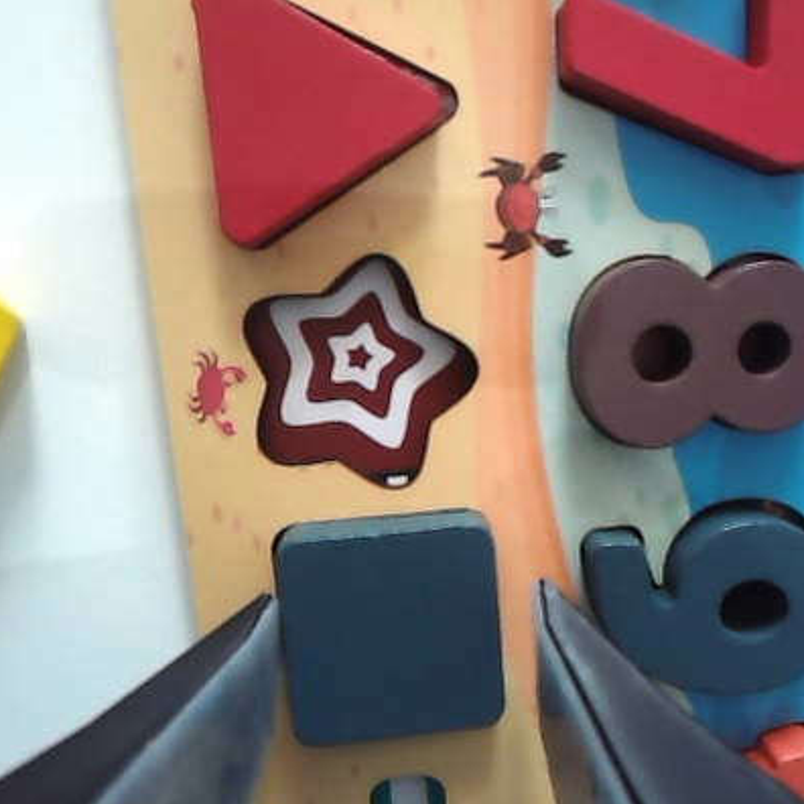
[INFO] estimated 3D distance, the star cut-out near (x=360, y=362) to the cube near (x=390, y=626): 0.04m
[INFO] the cube near (x=390, y=626) distance from lens: 0.13m
[INFO] width of the star cut-out near (x=360, y=362) in scene: 0.03m
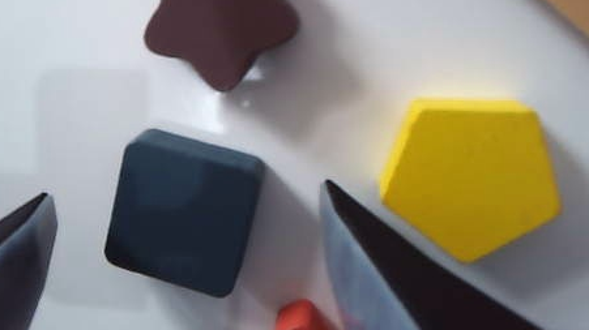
[INFO] estimated 3D distance, the cube near (x=187, y=210) to the yellow pentagon near (x=469, y=172): 0.06m
[INFO] the dark brown star near (x=222, y=8) distance from lens: 0.13m
[INFO] width of the cube near (x=187, y=210) in scene: 0.03m
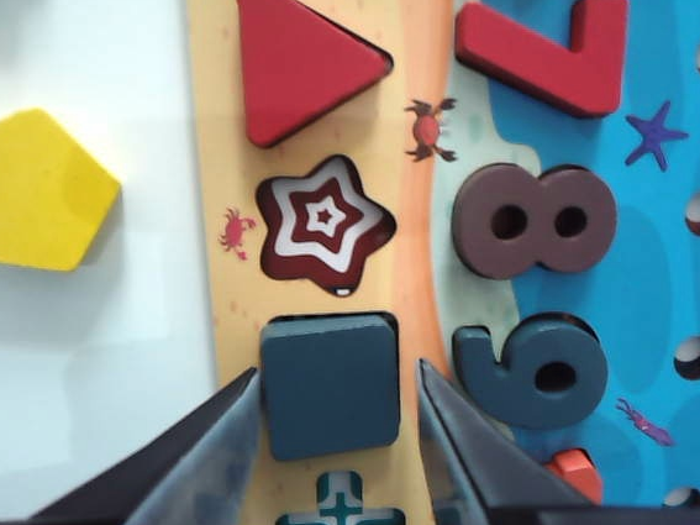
[INFO] estimated 3D distance, the tan puzzle board near (x=235, y=293) to the cross cut-out near (x=336, y=519): 0.07m
[INFO] the star cut-out near (x=326, y=225) distance from lens: 0.14m
